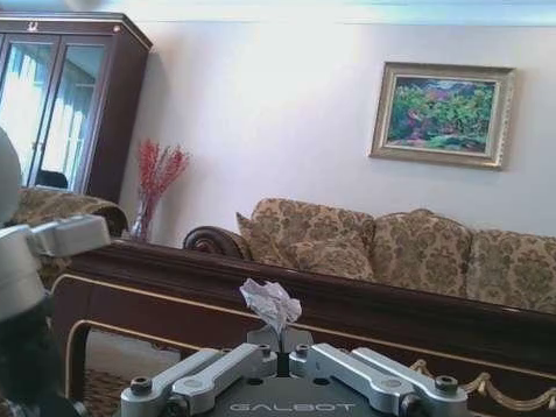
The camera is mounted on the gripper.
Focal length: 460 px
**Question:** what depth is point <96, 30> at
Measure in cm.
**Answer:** 322 cm

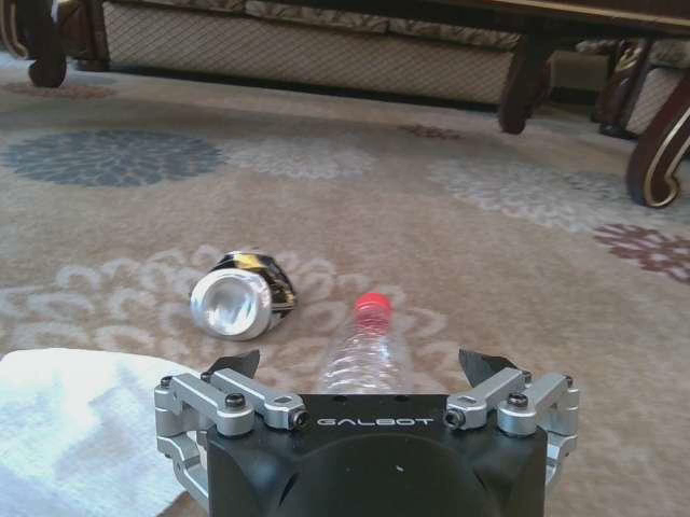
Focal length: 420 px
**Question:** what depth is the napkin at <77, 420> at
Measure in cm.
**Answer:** 24 cm

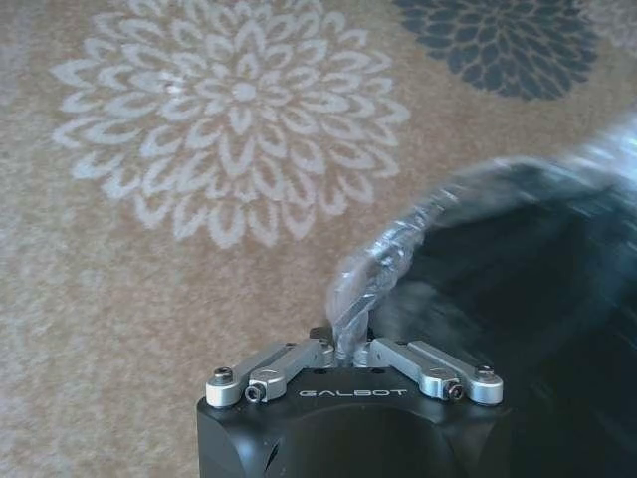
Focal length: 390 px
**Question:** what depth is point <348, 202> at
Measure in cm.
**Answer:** 49 cm

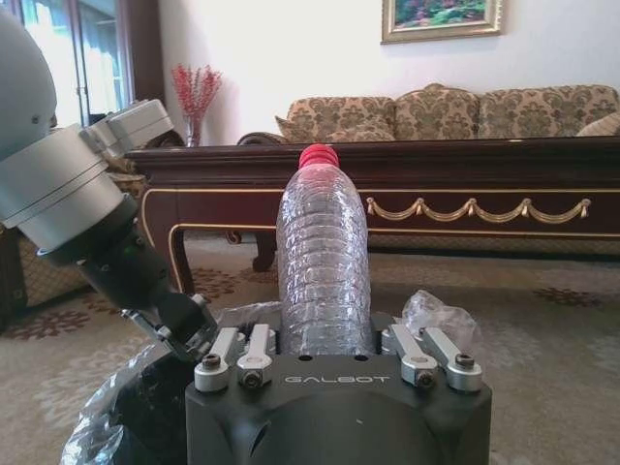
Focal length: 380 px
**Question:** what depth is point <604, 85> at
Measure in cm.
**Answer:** 245 cm

